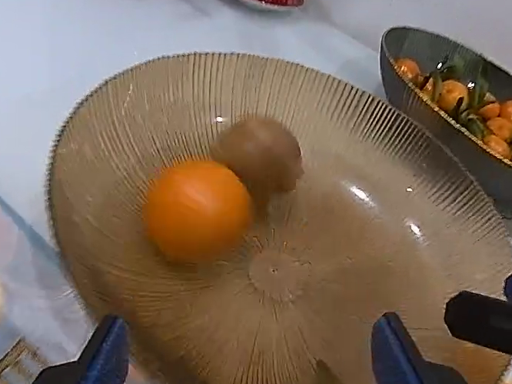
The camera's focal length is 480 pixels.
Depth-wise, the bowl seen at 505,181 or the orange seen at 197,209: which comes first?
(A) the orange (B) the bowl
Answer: (A) the orange
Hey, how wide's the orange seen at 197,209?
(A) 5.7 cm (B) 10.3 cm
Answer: (A) 5.7 cm
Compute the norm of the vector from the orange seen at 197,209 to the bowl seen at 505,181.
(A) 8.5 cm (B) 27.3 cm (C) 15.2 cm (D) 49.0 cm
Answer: (B) 27.3 cm
